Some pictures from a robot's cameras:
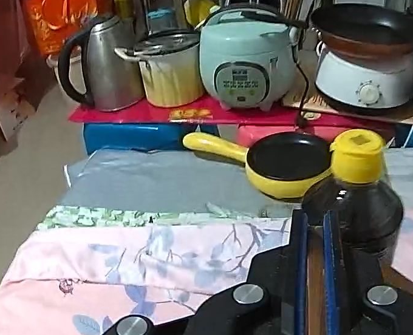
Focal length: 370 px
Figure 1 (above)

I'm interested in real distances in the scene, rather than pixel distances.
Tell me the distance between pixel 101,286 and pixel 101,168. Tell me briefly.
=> ~0.319 m
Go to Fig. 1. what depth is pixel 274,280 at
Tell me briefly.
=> About 0.094 m.
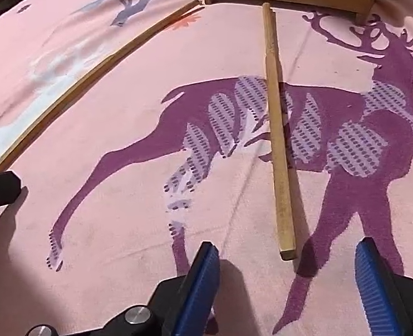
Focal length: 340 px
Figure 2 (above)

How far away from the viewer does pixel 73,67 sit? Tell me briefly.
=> Close to 0.250 m.
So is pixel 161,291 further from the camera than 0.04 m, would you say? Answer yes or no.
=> yes
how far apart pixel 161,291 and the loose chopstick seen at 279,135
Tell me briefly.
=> About 0.093 m.
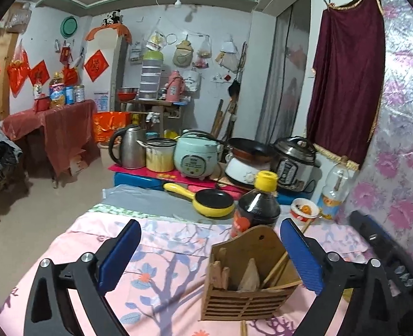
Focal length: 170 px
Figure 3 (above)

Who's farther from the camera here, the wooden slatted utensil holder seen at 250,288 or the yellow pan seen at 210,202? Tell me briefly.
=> The yellow pan is the farther one.
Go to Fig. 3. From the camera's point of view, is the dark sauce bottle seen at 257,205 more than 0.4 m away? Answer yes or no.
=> no
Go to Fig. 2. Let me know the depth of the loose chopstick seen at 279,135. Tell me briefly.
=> 0.156 m or so.
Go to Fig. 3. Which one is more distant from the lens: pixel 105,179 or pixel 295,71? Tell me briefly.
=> Pixel 295,71 is the farther one.
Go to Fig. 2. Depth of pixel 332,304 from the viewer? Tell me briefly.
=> Somewhere near 0.106 m.
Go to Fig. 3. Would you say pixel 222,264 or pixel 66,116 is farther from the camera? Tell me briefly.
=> The more distant is pixel 66,116.
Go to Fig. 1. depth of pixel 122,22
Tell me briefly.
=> Maybe 0.858 m.
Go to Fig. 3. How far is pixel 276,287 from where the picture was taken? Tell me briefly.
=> 0.209 m, roughly.
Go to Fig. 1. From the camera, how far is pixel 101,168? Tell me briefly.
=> Close to 0.753 m.
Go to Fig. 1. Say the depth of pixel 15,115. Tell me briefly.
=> Roughly 1.824 m from the viewpoint.
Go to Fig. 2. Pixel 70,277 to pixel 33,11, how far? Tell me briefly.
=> Roughly 0.415 m in a straight line.
